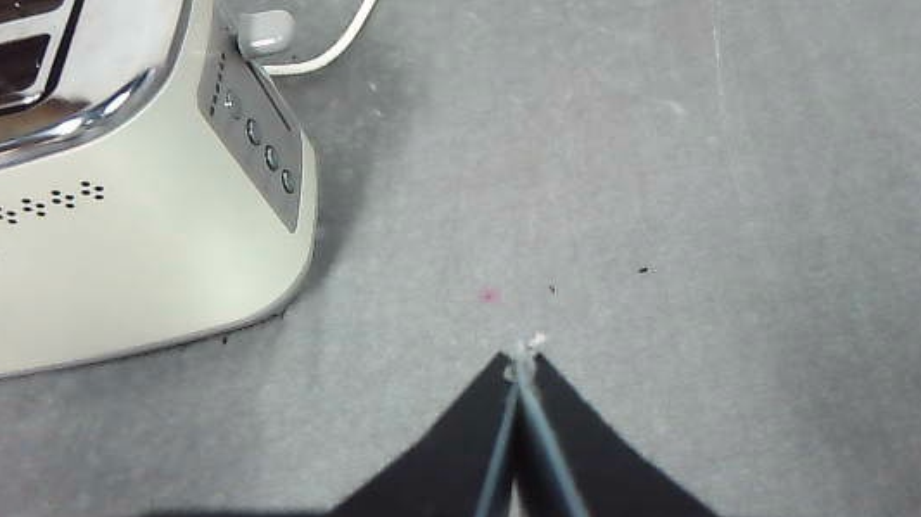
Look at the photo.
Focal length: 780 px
Input: Camera view: the toaster at (140, 163) left or right of the gripper? Reply in plain English.
Output: Left.
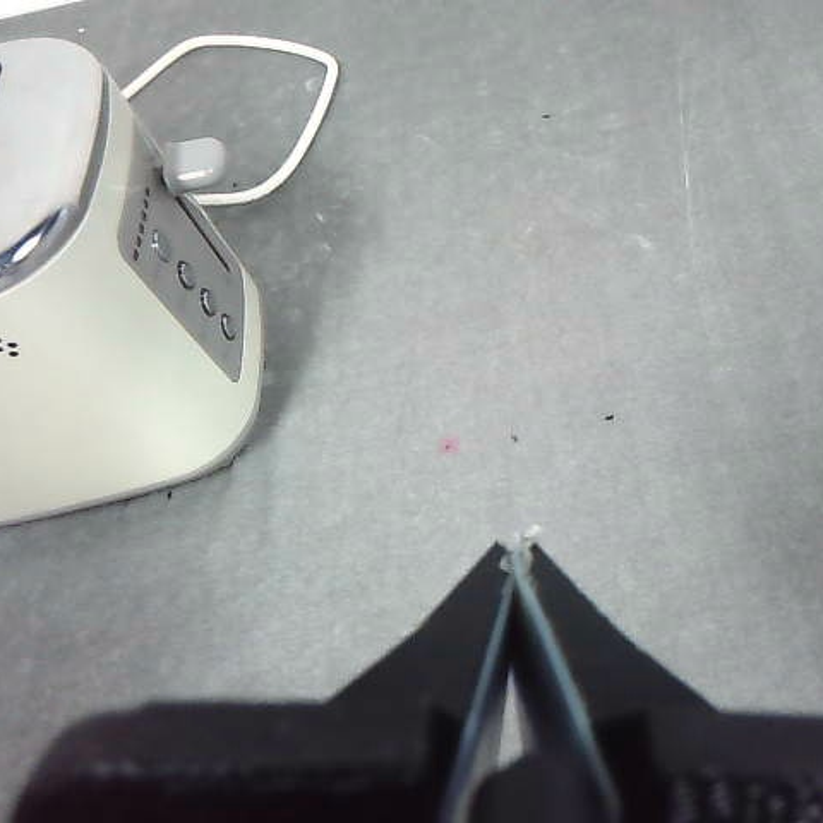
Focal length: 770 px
Input: Camera view: the toaster at (115, 321) left or right of the gripper? Reply in plain English.
Output: Left.
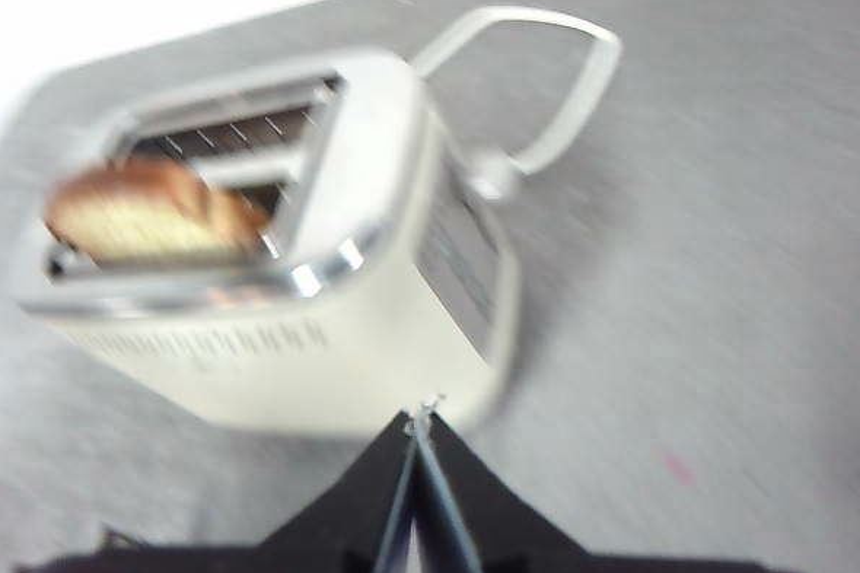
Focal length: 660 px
Input: Camera view: the slice at (143, 207) left or right of the gripper? Reply in plain English.
Output: Left.
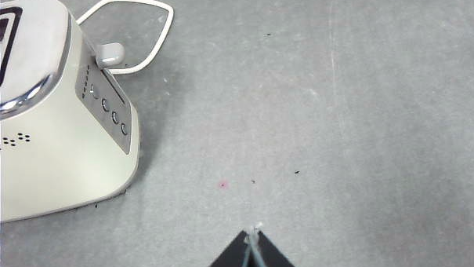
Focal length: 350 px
Input: Camera view: the toaster at (70, 126) left or right of the gripper? Reply in plain English.
Output: Left.
